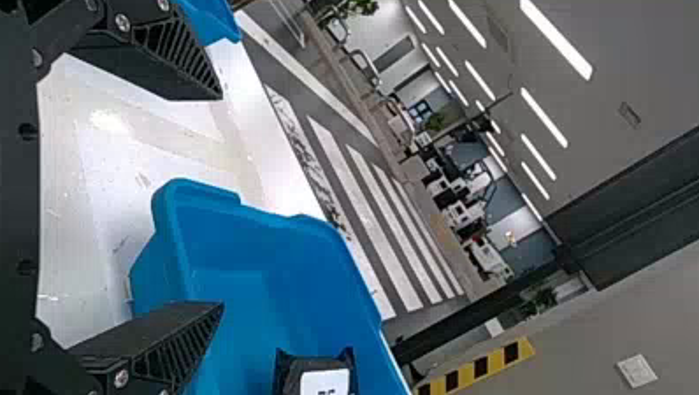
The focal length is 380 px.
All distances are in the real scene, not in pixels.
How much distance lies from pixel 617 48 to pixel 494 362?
9.823 ft

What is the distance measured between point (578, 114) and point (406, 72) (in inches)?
141.01

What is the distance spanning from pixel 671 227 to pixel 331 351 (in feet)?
5.07

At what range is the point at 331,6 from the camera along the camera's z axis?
24.699 ft

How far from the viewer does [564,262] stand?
1.39m

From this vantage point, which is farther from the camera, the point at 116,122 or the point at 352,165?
the point at 352,165

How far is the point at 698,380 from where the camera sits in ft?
5.67

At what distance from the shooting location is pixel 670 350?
178.7 centimetres

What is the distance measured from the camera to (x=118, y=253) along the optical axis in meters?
0.27

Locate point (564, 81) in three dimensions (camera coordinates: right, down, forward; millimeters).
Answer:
(2724, -1469, 4733)

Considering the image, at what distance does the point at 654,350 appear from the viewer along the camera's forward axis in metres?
1.81

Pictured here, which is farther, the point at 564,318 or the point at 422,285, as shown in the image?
the point at 422,285

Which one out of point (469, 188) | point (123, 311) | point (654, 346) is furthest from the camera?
point (469, 188)

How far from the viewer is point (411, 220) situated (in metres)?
5.75

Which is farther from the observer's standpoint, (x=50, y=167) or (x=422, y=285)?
(x=422, y=285)

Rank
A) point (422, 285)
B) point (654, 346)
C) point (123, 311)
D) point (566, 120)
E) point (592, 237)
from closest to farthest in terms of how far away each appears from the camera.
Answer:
point (123, 311) → point (592, 237) → point (654, 346) → point (422, 285) → point (566, 120)

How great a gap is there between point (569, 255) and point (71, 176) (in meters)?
1.53

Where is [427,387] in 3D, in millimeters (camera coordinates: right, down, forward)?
(466, 1132, 2249)

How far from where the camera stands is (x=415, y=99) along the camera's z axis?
308.08 inches

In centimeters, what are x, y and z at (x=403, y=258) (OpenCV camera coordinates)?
(57.7, 66.2, 408.8)

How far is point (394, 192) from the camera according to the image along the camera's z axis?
581.4 cm

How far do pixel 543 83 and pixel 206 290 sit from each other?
6105 millimetres

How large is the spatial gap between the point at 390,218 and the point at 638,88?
278.4 centimetres
